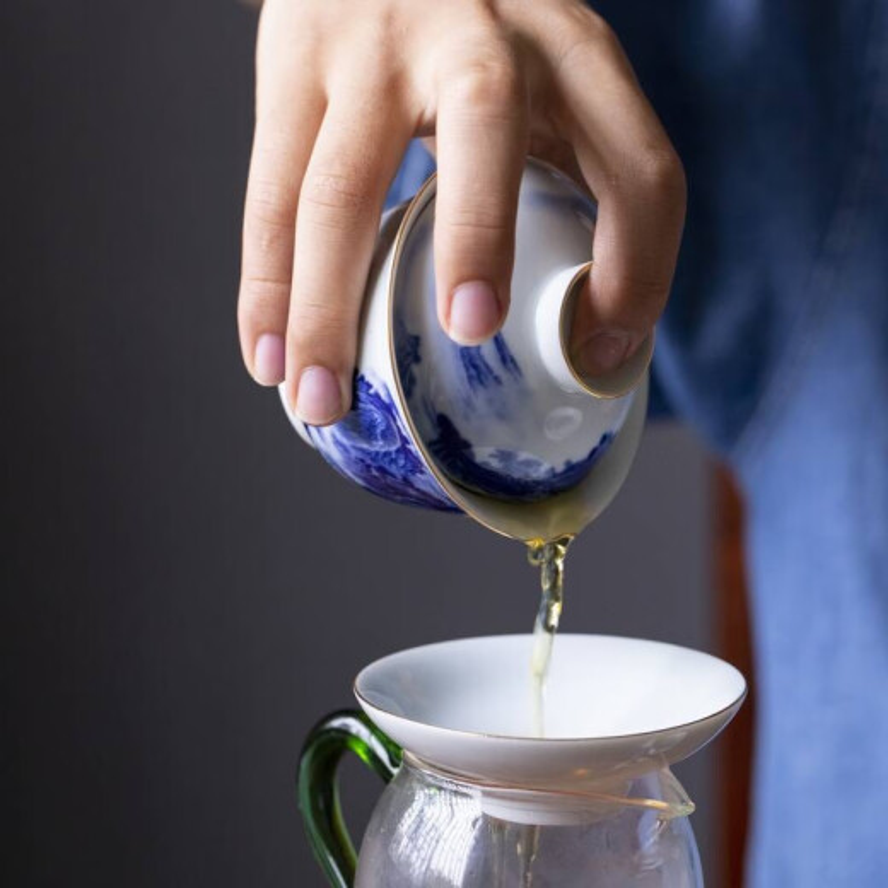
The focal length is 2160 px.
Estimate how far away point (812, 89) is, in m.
0.607
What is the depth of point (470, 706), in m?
0.474
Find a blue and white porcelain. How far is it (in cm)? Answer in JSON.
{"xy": [489, 390], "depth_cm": 44.7}
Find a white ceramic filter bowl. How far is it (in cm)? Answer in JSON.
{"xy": [581, 707], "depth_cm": 48.0}
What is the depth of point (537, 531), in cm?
46.9
